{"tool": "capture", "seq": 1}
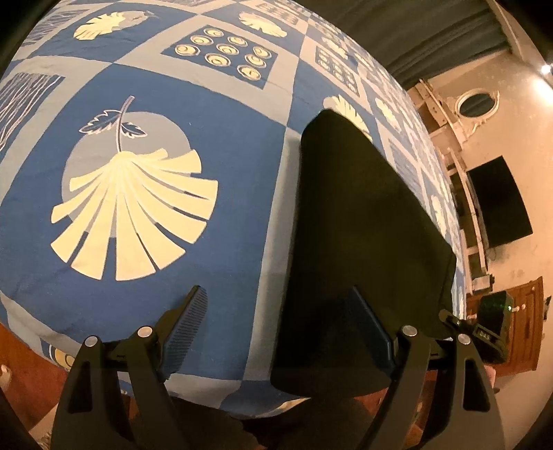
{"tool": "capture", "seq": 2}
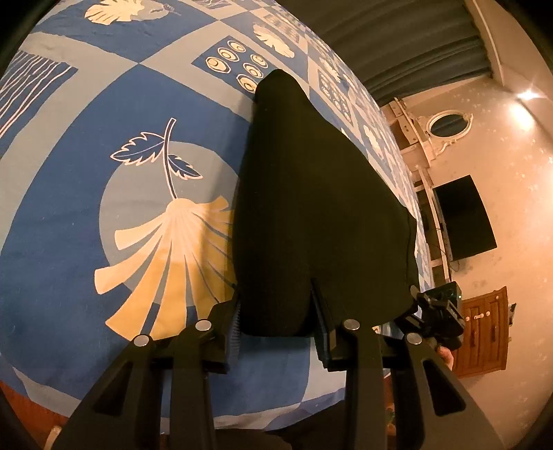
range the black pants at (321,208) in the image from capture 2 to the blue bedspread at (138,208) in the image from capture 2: 12.9 centimeters.
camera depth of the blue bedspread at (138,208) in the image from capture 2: 9.9 centimeters.
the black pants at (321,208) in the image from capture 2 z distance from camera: 16.3 centimeters.
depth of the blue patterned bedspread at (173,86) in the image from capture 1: 15.3 centimeters.
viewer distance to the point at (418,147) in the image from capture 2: 188.9 centimeters.
